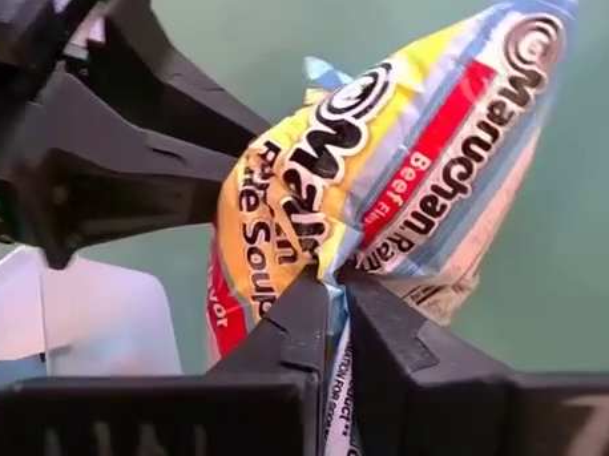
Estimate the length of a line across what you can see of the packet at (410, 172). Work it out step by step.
True size ≈ 5.6 cm
Edges: (287, 118), (504, 214)
Apparent size = √((504 − 287)² + (214 − 118)²) = 237 px
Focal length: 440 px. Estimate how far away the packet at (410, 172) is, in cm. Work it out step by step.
Distance from the camera = focal length × true size / apparent size = 440 × 5.6 / 237 = 10.4 cm
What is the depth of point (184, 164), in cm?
11.4
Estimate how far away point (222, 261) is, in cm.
11.4
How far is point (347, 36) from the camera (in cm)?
17.0
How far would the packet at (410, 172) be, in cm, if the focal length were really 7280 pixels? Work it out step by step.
Distance from the camera = focal length × true size / apparent size = 7280 × 5.6 / 237 = 172.0 cm
